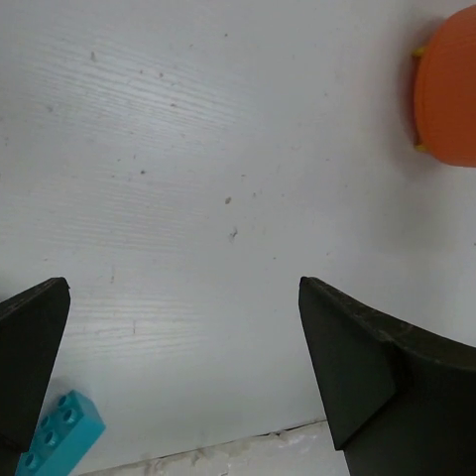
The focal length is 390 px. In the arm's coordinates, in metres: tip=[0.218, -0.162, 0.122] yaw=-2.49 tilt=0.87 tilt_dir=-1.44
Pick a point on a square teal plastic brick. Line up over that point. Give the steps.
Square teal plastic brick: at (70, 428)
Spot straight below the gripper: (97, 244)
Offset right in the image ≈ -0.029 m
Offset up in the image ≈ -0.105 m
Image right, in the arm's axes = (cos(yaw), sin(yaw)) = (cos(-2.49), sin(-2.49)) = (-0.795, -0.606)
Image up, in the arm's axes = (-sin(yaw), cos(yaw)) = (0.606, -0.795)
Move = offset right * image right + offset up * image up = -0.029 * (-0.795, -0.606) + (-0.105) * (0.606, -0.795) = (-0.041, 0.101) m
Goal = tip + move = (0.218, -0.162) + (-0.041, 0.101) = (0.177, -0.061) m
Distance to move = sqrt((-0.041)^2 + 0.101^2) = 0.109 m
Lined up before the move (within 0.02 m)? 0.109 >= 0.02, so no
